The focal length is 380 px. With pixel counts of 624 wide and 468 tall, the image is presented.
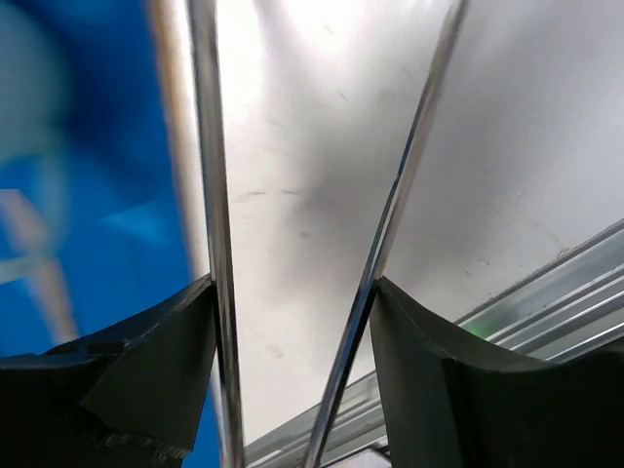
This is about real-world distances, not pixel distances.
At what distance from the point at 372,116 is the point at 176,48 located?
0.311 feet

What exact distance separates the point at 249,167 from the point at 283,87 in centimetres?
4.4

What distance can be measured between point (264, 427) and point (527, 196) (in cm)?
25.9

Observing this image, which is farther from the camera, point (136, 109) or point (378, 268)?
point (378, 268)

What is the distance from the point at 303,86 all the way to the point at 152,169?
9.1 centimetres

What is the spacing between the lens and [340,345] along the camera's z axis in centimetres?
26.2

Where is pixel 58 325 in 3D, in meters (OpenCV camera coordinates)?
(-0.181, 0.061, 0.270)

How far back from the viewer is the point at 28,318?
27.0 centimetres

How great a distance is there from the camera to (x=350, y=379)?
276 millimetres

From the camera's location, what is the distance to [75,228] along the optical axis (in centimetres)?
22.7

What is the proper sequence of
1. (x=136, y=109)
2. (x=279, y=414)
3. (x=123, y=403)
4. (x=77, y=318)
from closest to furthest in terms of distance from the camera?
(x=123, y=403)
(x=136, y=109)
(x=77, y=318)
(x=279, y=414)

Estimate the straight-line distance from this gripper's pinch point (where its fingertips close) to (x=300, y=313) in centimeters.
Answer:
10.1

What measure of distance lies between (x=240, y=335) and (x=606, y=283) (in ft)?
0.74

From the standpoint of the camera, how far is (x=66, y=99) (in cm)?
17.6

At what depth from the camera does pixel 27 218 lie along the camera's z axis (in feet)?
0.74

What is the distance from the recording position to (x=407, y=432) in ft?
0.30

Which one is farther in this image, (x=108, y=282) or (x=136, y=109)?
(x=108, y=282)

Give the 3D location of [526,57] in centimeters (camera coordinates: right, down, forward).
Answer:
(9.1, -7.8, 16.1)

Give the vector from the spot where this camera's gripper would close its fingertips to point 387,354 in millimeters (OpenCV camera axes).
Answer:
(29, 18, -35)

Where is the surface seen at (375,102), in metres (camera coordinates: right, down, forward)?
(0.030, -0.064, 0.177)

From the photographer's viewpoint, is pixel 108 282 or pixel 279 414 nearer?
pixel 108 282

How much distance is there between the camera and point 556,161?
18.2 cm

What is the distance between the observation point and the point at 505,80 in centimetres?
16.7

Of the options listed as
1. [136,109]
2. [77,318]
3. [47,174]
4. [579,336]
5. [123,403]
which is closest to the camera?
[123,403]

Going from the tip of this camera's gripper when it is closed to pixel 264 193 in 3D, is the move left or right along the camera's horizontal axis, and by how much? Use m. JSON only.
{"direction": "left", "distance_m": 0.019}

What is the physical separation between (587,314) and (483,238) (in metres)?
0.09

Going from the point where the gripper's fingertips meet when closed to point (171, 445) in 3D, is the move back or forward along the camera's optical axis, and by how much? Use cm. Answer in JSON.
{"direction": "back", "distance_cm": 5.4}
